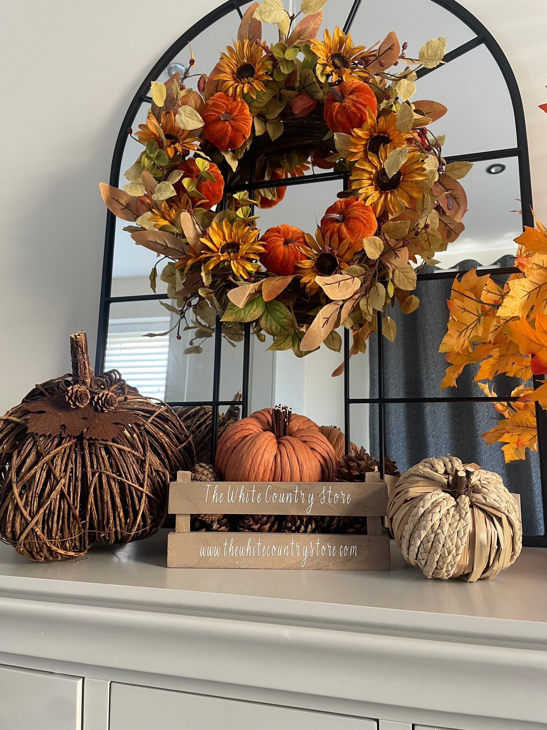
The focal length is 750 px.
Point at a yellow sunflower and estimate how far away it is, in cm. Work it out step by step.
Location: (387, 185)
Edges: (351, 184), (427, 175)
Size in the image = √((427 − 351)² + (184 − 175)²) = 77 px
Actual size ≈ 9.6 cm
Distance = focal length × actual size / size in the image = 750 × 9.6 / 77 = 93.5 cm
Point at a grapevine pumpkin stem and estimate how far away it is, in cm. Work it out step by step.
Location: (80, 359)
Edges: (79, 330), (83, 385)
Size in the image = √((83 − 79)² + (385 − 330)²) = 55 px
Actual size ≈ 6.9 cm
Distance = focal length × actual size / size in the image = 750 × 6.9 / 55 = 94.1 cm
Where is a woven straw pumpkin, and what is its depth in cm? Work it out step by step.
Location: (454, 520)
Edges: (396, 488), (517, 554)
Size in the image = √((517 − 396)² + (554 − 488)²) = 138 px
Actual size ≈ 14.6 cm
Distance = focal length × actual size / size in the image = 750 × 14.6 / 138 = 79.3 cm
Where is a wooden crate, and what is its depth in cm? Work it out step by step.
Location: (278, 541)
Edges: (176, 524), (381, 526)
Size in the image = √((381 − 176)² + (526 − 524)²) = 205 px
Actual size ≈ 23.3 cm
Distance = focal length × actual size / size in the image = 750 × 23.3 / 205 = 85.2 cm
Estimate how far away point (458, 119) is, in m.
1.150
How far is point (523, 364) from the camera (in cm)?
96.2
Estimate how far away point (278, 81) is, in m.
1.024
